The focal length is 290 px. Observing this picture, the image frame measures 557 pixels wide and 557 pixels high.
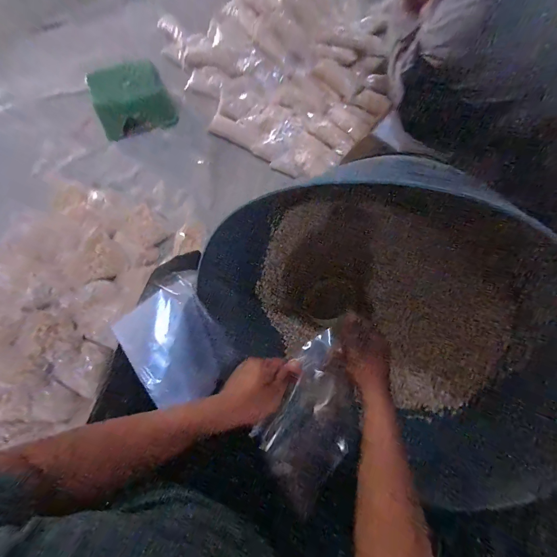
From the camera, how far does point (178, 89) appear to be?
1261 mm

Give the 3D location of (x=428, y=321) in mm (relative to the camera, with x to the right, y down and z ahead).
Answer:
(280, 81, 535)

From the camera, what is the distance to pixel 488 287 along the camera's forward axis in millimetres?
471

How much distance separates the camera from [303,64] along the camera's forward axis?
1217 millimetres

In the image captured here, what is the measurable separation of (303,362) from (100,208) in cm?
89.8

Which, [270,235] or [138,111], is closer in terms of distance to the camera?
[270,235]

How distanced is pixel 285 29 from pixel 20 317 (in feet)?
4.768

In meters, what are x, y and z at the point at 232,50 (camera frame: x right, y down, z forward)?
(-0.190, -0.941, 1.188)

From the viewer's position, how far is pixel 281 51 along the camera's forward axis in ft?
4.197

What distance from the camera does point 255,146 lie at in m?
1.165

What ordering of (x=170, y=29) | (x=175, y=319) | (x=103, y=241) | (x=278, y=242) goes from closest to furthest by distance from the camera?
(x=175, y=319), (x=278, y=242), (x=103, y=241), (x=170, y=29)

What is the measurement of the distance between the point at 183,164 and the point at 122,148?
10.18 inches

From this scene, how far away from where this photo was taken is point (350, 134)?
112.3 cm

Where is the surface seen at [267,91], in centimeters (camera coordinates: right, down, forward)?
(-4.4, -77.8, 119.7)

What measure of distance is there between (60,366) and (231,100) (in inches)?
44.45

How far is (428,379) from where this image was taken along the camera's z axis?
0.671 m

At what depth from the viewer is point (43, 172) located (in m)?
1.087

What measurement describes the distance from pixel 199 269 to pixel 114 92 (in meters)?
1.009

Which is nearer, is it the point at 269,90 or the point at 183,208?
the point at 183,208

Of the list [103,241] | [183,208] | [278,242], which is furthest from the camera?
[183,208]

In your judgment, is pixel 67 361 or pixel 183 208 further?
pixel 183 208

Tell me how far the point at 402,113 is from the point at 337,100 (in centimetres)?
49.4

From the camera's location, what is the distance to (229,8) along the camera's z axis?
4.186ft
